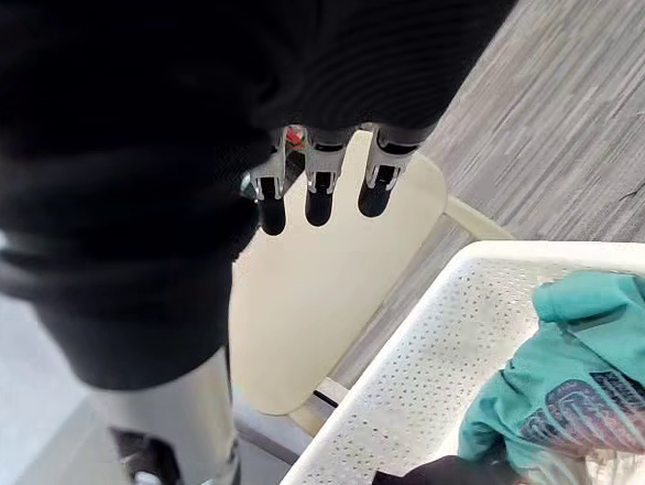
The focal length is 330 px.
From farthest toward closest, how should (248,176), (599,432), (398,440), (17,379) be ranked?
(17,379), (398,440), (599,432), (248,176)

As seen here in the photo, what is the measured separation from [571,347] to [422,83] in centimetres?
26.2

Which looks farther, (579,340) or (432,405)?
(432,405)

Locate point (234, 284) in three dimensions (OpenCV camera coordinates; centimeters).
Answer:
(-12.5, 6.1, 46.6)

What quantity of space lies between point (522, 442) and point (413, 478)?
116 mm

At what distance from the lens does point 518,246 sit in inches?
12.34

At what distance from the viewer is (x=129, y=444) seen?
0.213 feet

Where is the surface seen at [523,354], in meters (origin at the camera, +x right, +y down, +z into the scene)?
(0.168, 0.094, 0.282)

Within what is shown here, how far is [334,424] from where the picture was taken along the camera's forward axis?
37.5 cm

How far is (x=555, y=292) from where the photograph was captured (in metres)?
0.262

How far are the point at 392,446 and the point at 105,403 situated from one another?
38.6 cm

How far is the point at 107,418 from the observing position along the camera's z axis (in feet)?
0.206

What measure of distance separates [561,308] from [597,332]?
0.030 m

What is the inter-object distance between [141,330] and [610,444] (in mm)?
286

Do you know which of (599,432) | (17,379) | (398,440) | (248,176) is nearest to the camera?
(248,176)

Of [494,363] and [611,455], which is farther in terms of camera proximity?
[494,363]

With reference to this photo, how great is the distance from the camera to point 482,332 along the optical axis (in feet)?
1.264

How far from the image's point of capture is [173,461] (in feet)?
0.228

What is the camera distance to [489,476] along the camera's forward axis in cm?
28.5

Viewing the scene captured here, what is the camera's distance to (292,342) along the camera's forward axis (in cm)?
43.7

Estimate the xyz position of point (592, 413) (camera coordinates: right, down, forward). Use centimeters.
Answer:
(17.6, 11.2, 21.8)

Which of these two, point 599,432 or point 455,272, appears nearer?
point 599,432

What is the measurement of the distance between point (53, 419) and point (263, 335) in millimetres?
411
